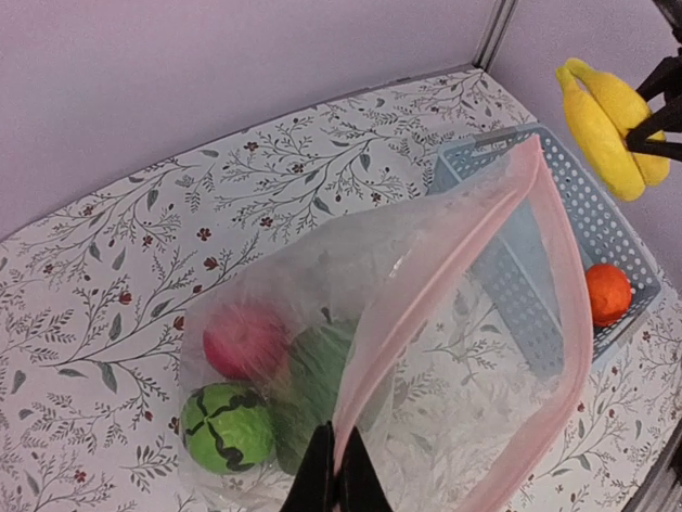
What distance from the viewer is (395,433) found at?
0.327 m

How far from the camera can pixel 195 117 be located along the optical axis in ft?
1.462

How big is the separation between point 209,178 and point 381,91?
311mm

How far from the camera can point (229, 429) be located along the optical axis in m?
0.244

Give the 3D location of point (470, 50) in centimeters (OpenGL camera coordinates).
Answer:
(26.4, 41.6, -64.2)

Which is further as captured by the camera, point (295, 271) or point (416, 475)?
point (295, 271)

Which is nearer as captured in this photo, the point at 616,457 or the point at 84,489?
the point at 84,489

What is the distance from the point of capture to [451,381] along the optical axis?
357 mm

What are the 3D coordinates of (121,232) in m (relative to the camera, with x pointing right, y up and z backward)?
(-0.265, 0.028, -0.394)

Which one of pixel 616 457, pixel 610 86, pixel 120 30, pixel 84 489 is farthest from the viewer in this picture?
pixel 616 457

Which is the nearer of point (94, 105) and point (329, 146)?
point (94, 105)

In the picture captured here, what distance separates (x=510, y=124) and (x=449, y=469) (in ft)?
1.772

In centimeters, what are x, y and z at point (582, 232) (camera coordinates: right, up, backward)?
(34.5, 3.2, -45.0)

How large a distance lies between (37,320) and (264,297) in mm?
285

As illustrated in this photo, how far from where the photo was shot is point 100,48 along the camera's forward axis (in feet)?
0.951

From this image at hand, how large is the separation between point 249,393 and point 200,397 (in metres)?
0.040

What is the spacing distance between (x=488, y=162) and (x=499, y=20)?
37.2cm

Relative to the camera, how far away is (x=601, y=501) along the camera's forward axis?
295 mm

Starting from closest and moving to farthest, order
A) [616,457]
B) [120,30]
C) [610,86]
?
[610,86], [120,30], [616,457]

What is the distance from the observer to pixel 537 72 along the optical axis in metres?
0.589

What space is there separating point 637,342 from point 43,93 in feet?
2.641

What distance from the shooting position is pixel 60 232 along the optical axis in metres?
0.383

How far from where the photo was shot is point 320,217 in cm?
43.3
